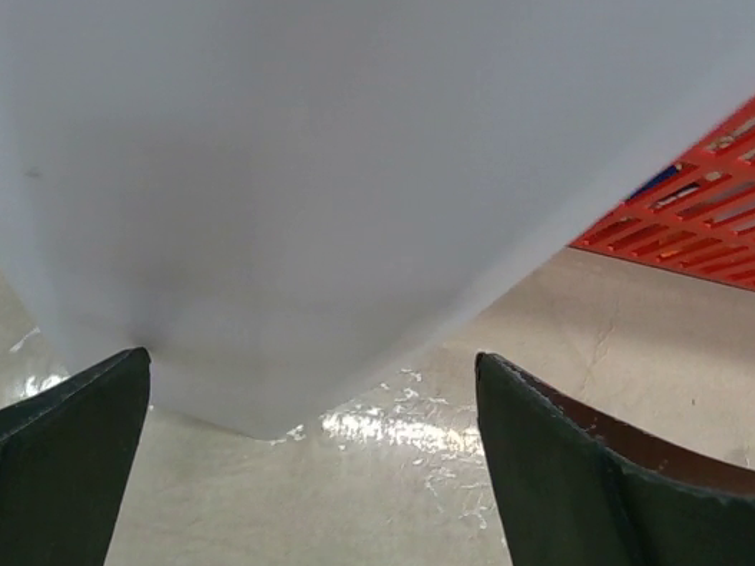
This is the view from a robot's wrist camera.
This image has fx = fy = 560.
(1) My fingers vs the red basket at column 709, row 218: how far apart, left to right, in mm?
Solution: 167 millimetres right
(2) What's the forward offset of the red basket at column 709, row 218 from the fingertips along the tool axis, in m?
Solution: Approximately 0.094 metres
